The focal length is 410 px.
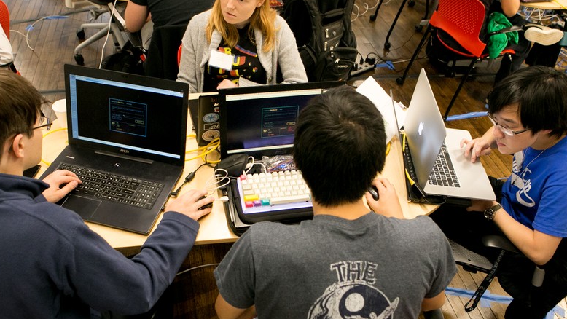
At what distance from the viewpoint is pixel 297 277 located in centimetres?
93

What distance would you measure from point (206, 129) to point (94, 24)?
2764 millimetres

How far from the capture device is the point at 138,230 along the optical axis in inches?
54.0

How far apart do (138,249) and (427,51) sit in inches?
115

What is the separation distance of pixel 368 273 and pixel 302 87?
802 millimetres

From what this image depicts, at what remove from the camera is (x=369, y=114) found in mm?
1034

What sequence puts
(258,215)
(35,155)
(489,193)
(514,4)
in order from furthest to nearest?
1. (514,4)
2. (489,193)
3. (258,215)
4. (35,155)

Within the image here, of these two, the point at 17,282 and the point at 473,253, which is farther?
the point at 473,253

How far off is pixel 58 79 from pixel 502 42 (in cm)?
347

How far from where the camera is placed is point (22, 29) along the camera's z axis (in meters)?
3.90

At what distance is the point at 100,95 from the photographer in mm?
1480

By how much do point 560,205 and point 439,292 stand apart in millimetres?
699

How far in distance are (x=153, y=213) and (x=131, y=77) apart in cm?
48

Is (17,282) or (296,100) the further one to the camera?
(296,100)

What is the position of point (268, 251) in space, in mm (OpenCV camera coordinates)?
(-34, 209, 936)

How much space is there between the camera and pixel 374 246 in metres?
0.94

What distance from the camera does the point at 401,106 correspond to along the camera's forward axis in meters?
2.10

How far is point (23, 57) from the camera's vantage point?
3.58 metres

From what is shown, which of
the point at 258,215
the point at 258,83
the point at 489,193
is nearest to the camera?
the point at 258,215

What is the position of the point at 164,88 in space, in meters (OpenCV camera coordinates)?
(-0.41, -0.24, 1.42)

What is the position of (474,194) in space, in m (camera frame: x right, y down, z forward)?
(0.76, 0.14, 1.69)

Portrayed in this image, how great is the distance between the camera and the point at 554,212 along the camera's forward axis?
59.2 inches

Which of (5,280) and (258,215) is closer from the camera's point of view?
(5,280)
